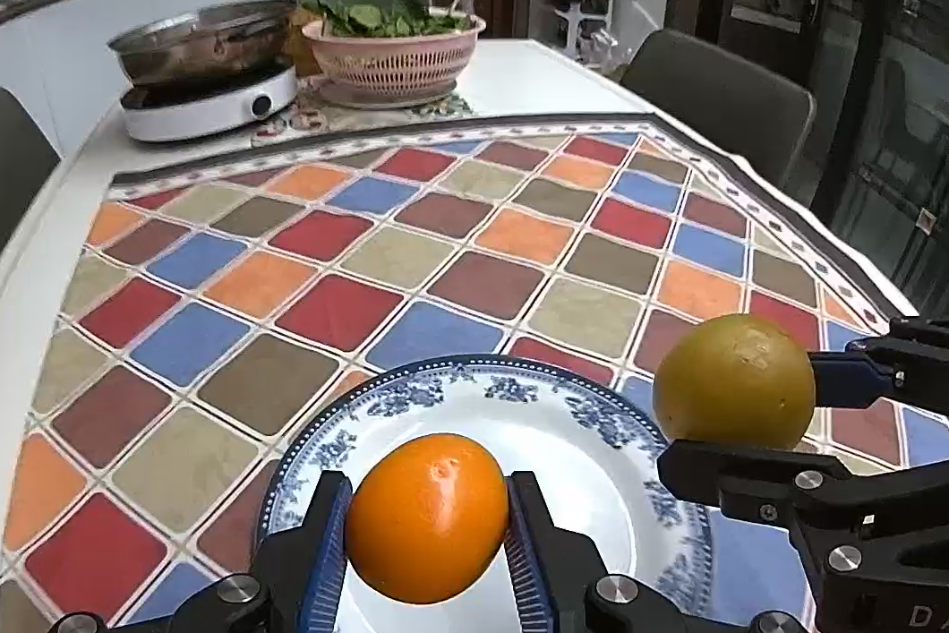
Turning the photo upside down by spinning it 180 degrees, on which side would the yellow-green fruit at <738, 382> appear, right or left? left
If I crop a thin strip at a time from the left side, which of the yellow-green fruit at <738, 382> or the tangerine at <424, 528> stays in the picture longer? the yellow-green fruit
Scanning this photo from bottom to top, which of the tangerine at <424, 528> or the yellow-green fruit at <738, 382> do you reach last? the yellow-green fruit
